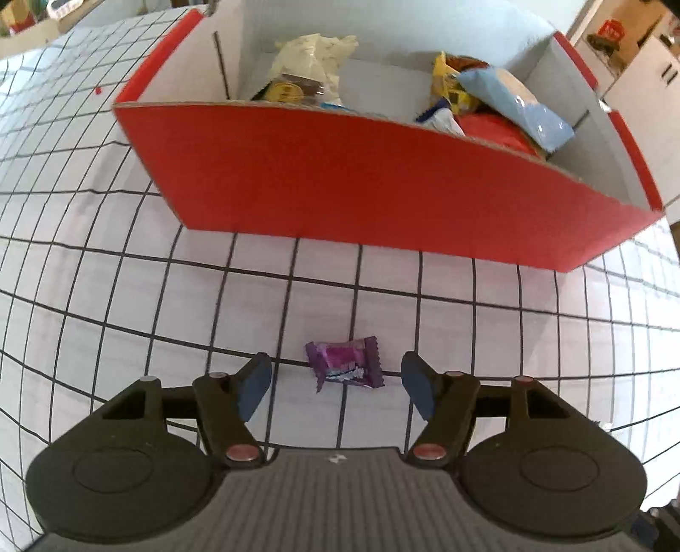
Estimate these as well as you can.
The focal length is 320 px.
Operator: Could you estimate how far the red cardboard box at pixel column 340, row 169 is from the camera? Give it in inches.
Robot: 4.6 inches.
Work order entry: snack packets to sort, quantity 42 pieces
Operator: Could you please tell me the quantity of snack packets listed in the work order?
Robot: The work order lists 42 pieces.
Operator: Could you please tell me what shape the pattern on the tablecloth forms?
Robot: The dark lines on the tablecloth form a grid of squares.
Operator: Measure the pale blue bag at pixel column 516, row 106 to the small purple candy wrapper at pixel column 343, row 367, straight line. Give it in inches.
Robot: 7.2 inches.
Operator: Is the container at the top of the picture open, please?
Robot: Yes, its top is open and the contents can be seen.
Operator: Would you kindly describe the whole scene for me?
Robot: A black gripper with two fingers reaches over a white surface with a dark grid pattern, and a small purple wrapped item lies between its fingertips. Beyond it is an open box with a red front and a pale interior, holding several colourful packets. Parts of a room, including some white cabinetry, are visible in the background.
